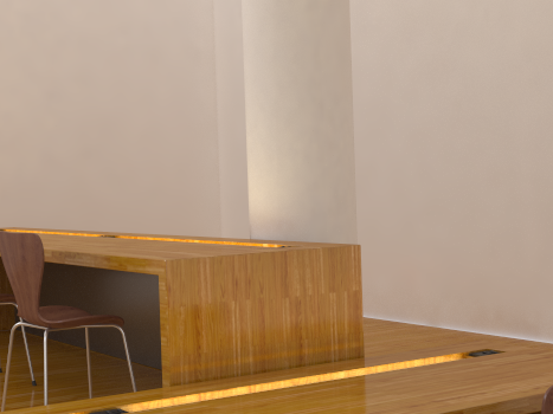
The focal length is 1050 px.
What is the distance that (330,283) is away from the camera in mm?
3513

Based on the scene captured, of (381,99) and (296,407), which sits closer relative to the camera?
(296,407)

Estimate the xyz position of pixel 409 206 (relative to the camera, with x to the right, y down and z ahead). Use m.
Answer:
(0.74, 0.00, 5.99)

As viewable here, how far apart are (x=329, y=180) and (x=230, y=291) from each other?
3.02 ft

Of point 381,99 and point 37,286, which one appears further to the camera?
point 381,99

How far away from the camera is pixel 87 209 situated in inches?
274

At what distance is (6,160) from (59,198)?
0.44 meters

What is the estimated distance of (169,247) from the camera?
12.2 ft

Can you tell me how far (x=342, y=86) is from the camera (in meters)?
4.10

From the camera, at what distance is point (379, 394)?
2962 mm

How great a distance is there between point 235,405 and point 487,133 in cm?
303

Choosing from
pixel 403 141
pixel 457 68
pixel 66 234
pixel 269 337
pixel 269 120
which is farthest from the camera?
pixel 403 141

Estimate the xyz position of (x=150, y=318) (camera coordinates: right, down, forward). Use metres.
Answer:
(-0.57, 0.51, 4.75)

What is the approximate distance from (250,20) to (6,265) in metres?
1.35

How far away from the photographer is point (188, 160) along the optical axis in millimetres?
7432

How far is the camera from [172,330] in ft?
10.4

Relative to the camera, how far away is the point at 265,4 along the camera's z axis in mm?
4042

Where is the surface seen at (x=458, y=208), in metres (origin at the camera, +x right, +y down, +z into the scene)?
(0.96, 0.01, 5.68)

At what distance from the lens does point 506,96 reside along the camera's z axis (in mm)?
5383

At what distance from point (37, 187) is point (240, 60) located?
65.8 inches

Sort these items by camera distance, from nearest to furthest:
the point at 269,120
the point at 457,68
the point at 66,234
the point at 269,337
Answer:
1. the point at 269,337
2. the point at 269,120
3. the point at 66,234
4. the point at 457,68

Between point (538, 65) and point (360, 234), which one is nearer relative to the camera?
point (538, 65)

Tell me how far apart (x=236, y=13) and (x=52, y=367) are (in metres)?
3.34
